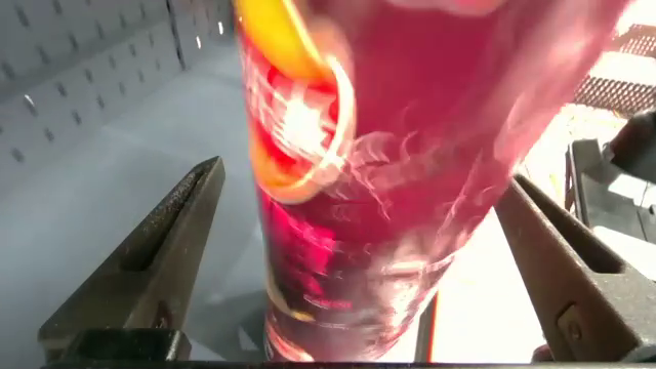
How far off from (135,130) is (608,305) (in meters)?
0.282

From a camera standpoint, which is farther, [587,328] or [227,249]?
[227,249]

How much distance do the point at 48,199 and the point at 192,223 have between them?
16.5cm

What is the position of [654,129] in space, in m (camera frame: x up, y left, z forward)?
(0.076, -0.400, 0.405)

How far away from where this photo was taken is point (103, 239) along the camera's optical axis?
19.0 centimetres

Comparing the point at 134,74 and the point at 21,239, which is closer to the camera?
the point at 21,239

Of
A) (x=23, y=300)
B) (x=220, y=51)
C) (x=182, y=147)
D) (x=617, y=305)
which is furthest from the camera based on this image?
(x=220, y=51)

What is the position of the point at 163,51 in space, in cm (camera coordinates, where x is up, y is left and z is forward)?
(13.2, 15.3, 31.3)

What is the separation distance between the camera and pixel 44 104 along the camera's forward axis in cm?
23.1

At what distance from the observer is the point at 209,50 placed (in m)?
0.356

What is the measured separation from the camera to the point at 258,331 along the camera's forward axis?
17.4cm

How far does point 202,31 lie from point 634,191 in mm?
560

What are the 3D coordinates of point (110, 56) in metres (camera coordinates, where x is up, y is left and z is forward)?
(0.110, 0.175, 0.270)

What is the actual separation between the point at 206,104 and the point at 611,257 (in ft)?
0.954

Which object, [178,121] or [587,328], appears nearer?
[587,328]

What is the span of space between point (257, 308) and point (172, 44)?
0.897 feet

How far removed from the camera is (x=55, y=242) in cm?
18.4

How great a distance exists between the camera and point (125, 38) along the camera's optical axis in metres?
0.280

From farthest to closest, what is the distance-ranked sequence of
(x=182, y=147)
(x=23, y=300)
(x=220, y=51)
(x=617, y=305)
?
(x=220, y=51) → (x=182, y=147) → (x=23, y=300) → (x=617, y=305)

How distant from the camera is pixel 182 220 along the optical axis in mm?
92

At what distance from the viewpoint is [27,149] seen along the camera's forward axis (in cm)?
21.9

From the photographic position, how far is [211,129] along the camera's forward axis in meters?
0.272

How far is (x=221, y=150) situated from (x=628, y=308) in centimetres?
24.4
